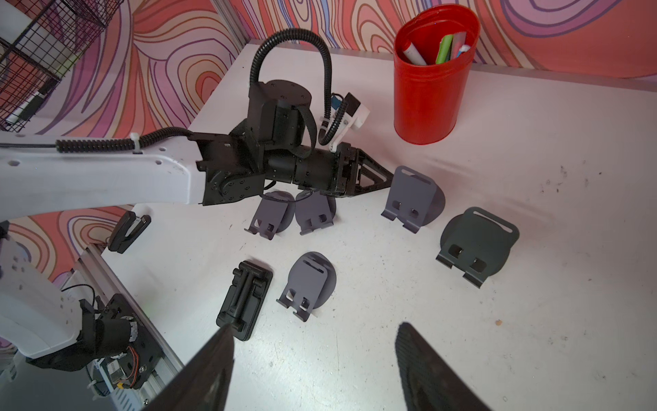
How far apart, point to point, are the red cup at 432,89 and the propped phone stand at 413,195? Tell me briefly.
It's about 13.9 centimetres.

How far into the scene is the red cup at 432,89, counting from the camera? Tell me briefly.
Its depth is about 31.9 centimetres.

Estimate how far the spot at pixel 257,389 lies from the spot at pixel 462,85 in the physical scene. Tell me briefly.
Roughly 52.8 centimetres.

